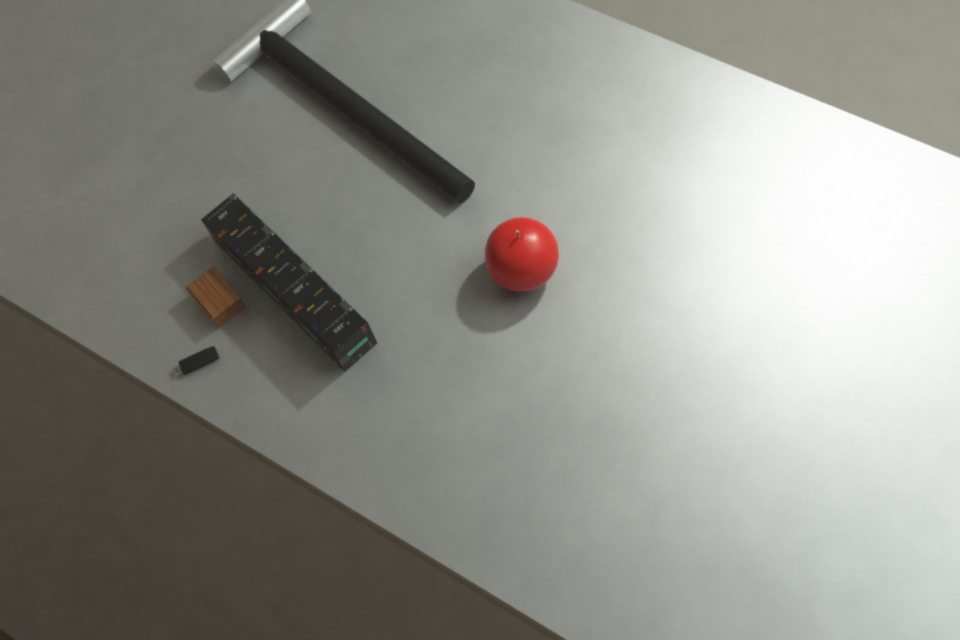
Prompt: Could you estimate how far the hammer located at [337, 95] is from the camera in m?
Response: 1.129

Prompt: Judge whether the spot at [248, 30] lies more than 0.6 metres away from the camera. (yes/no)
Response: yes

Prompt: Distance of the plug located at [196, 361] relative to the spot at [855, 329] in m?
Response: 0.568

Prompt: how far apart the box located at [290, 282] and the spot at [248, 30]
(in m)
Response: 0.307

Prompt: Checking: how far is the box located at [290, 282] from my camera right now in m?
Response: 1.023

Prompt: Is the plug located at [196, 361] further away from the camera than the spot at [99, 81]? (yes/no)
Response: no

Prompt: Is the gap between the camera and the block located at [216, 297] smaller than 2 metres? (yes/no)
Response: yes

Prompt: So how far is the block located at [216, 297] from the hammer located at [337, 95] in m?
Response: 0.232

